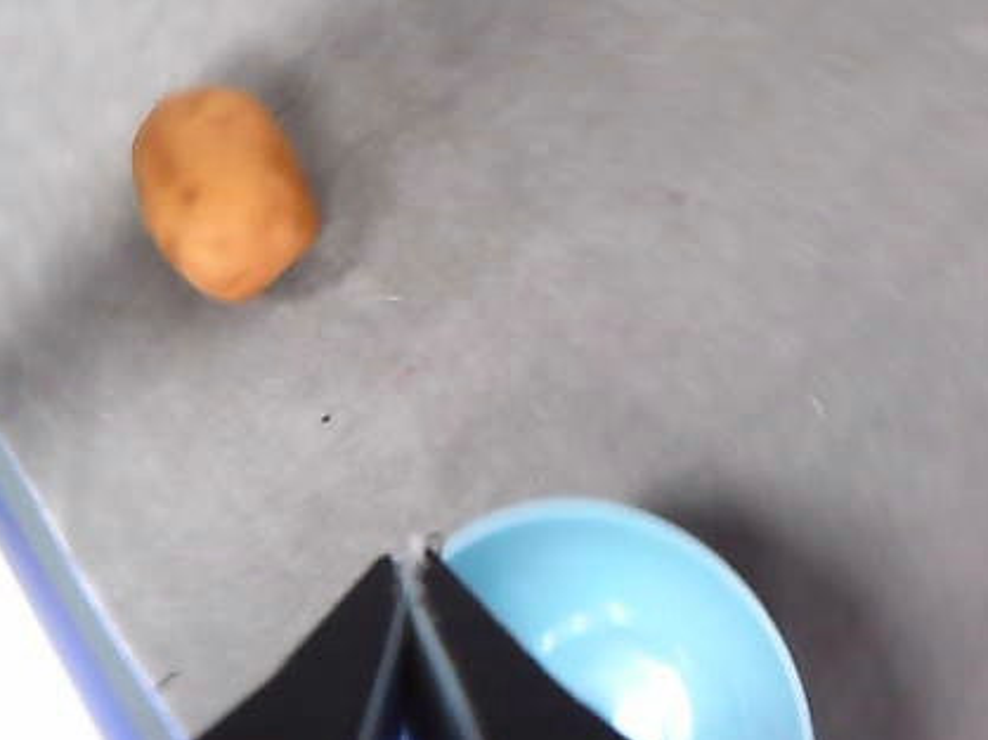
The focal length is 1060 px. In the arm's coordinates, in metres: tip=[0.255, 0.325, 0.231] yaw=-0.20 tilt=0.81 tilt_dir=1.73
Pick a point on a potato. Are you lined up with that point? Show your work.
Potato: at (225, 199)
Spot straight below the gripper: (643, 701)
Gap right in the picture: about -0.129 m
Gap up in the picture: about 0.169 m
Picture right, in the arm's axes = (cos(yaw), sin(yaw)) = (cos(-0.20), sin(-0.20)) = (0.980, -0.199)
Picture up, in the arm's axes = (-sin(yaw), cos(yaw)) = (0.199, 0.980)
Move = gap right * picture right + gap up * picture up = -0.129 * (0.980, -0.199) + 0.169 * (0.199, 0.980) = (-0.093, 0.191) m
Target = tip + move = (0.255, 0.325) + (-0.093, 0.191) = (0.162, 0.516) m
Distance to move = sqrt((-0.093)^2 + 0.191^2) = 0.212 m
Lined up (within 0.02 m)? 0.212 >= 0.02, so no
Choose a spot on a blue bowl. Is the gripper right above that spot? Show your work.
Blue bowl: at (615, 599)
Spot straight below the gripper: (643, 701)
Gap right in the picture: about -0.005 m
Gap up in the picture: about 0.028 m
Picture right, in the arm's axes = (cos(yaw), sin(yaw)) = (cos(-0.20), sin(-0.20)) = (0.980, -0.199)
Picture up, in the arm's axes = (-sin(yaw), cos(yaw)) = (0.199, 0.980)
Move = gap right * picture right + gap up * picture up = -0.005 * (0.980, -0.199) + 0.028 * (0.199, 0.980) = (0.001, 0.028) m
Target = tip + move = (0.255, 0.325) + (0.001, 0.028) = (0.256, 0.353) m
Distance to move = sqrt(0.001^2 + 0.028^2) = 0.028 m
Lined up (within 0.02 m)? 0.028 >= 0.02, so no
